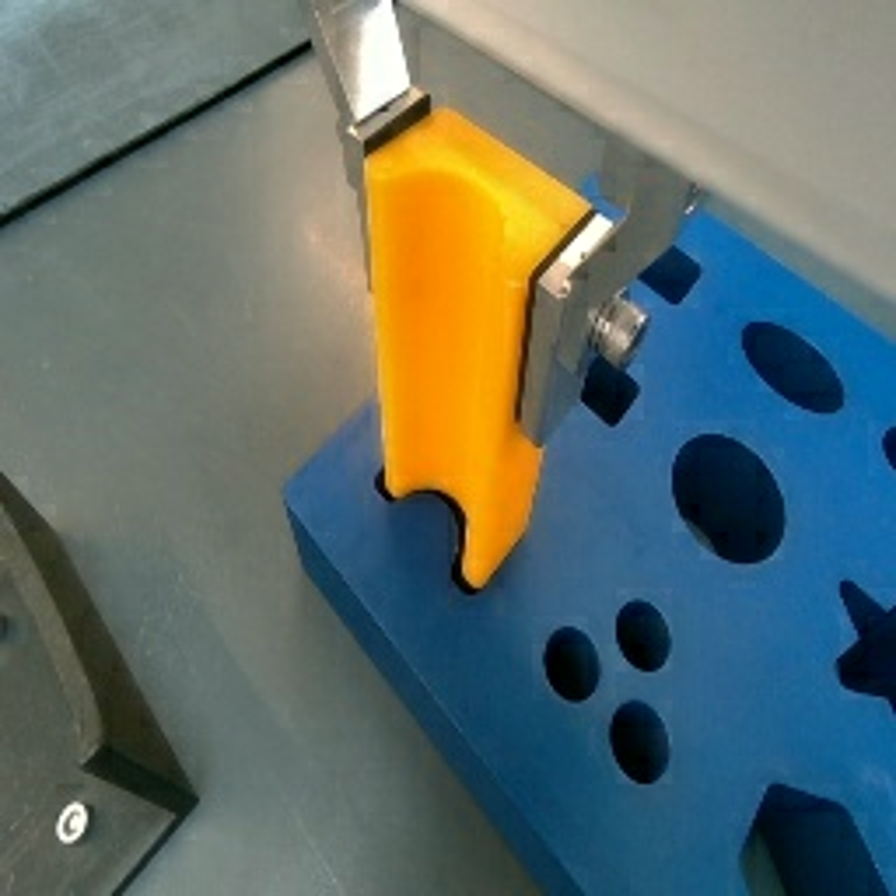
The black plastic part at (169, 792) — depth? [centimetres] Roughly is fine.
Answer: 18
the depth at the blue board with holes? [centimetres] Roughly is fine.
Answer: 18
